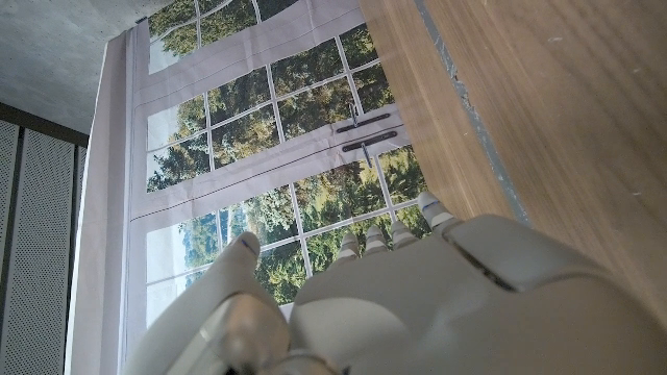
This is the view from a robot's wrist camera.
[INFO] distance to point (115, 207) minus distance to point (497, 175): 16.0 in
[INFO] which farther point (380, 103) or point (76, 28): point (76, 28)
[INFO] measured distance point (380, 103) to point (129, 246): 27.3 in
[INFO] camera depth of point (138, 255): 22.4 in
